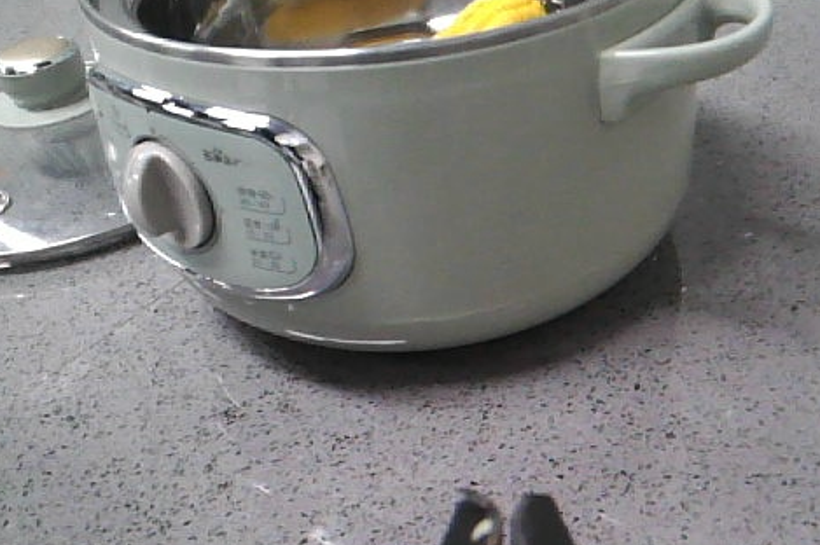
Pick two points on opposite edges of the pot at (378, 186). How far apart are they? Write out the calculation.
Physical size ~ 22.1 cm
Edge pixels: (104, 137), (691, 137)
Size in pixels = 691 - 104 = 587 px
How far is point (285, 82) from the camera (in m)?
0.261
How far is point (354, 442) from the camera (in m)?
0.318
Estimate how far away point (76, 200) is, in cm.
46.0
